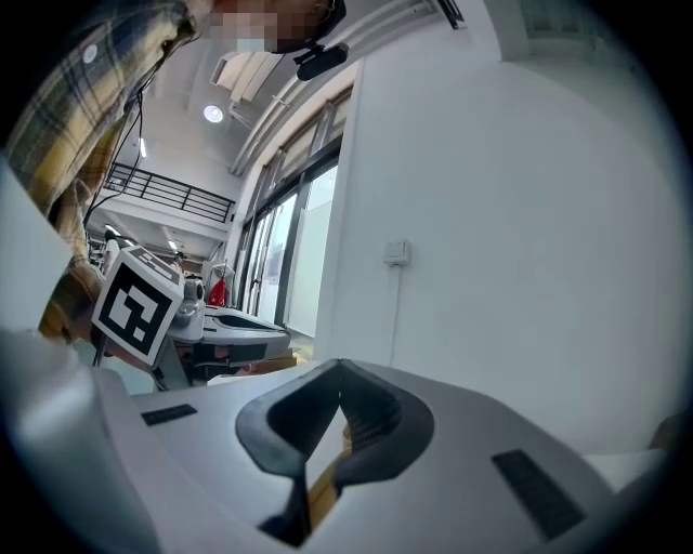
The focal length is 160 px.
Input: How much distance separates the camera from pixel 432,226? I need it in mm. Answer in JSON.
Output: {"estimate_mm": 509}
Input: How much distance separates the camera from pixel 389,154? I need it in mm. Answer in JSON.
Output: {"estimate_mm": 692}
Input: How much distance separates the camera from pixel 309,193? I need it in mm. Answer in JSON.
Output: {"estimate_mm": 1892}
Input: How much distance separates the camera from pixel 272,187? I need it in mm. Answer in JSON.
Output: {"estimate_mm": 2592}
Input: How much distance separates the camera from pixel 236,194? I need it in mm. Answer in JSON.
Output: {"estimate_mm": 4241}
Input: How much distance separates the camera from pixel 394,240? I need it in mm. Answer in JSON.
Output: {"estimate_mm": 567}
